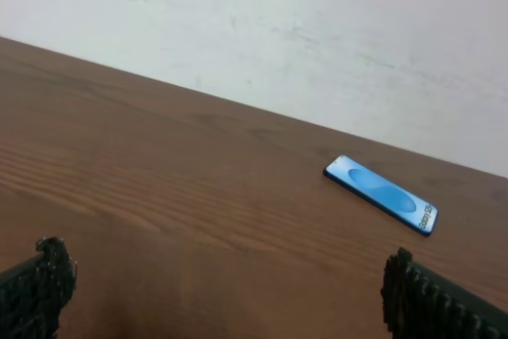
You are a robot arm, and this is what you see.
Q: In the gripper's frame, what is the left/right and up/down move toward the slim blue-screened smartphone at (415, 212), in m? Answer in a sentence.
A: The gripper should go 0.253 metres right and 0.193 metres down.
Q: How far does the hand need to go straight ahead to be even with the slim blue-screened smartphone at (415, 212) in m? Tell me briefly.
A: Something like 0.296 metres.
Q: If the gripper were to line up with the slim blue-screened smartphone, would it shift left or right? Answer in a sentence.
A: For the slim blue-screened smartphone, it's right.
